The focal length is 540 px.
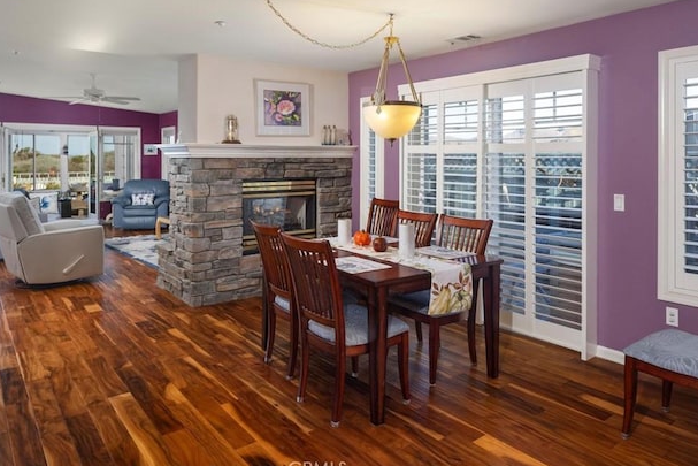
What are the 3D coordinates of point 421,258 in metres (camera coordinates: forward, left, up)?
(3.42, -0.46, -0.16)

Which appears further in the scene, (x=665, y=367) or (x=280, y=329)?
(x=280, y=329)

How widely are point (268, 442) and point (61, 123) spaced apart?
9.68 metres

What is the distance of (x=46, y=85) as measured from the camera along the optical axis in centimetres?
827

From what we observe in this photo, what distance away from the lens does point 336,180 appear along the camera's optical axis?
614 cm

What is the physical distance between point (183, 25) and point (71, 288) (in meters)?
3.33

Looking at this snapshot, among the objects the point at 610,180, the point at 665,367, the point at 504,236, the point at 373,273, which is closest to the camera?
the point at 665,367

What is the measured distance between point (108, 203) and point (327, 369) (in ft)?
30.4

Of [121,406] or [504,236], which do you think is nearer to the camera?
[121,406]

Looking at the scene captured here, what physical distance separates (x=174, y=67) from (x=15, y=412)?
4255mm

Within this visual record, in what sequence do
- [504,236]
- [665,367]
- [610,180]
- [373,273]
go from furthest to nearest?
1. [504,236]
2. [610,180]
3. [373,273]
4. [665,367]

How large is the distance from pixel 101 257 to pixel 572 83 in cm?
520

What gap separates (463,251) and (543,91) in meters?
1.37

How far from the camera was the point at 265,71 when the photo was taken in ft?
18.3

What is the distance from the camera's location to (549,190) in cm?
401

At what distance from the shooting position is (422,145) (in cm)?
508

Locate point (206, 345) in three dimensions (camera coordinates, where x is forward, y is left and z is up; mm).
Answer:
(4086, 1074, -849)

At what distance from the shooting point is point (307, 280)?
2.94 m

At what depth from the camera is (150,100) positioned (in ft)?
31.5

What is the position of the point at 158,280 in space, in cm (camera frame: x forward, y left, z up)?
(602, 212, -52)

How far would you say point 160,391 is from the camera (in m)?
3.26

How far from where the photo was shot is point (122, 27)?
13.6 ft

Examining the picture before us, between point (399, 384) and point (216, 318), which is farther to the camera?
point (216, 318)
